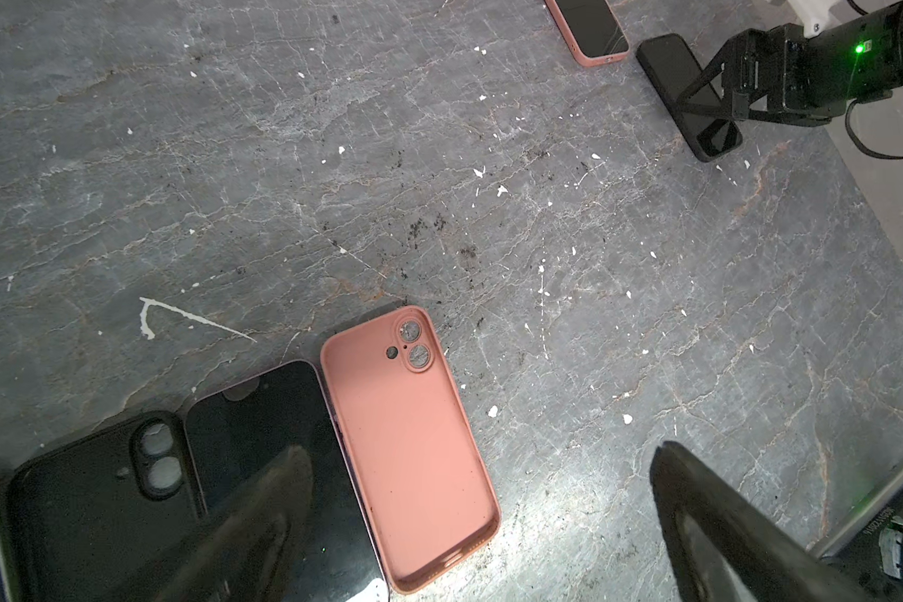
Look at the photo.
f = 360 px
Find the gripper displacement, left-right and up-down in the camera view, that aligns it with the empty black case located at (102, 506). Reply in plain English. Aligning the claw with the empty black case located at (102, 506) in the gripper frame takes 7.7 in left and 3.8 in down.
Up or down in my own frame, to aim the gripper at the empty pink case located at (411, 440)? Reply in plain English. In the end effector's frame, the vertical direction toward the empty pink case located at (411, 440) is down.
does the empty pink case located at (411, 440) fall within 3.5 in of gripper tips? No.
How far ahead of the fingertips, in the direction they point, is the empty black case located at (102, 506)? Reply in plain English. The gripper's remaining advance to be level with the empty black case located at (102, 506) is 2.0 in.
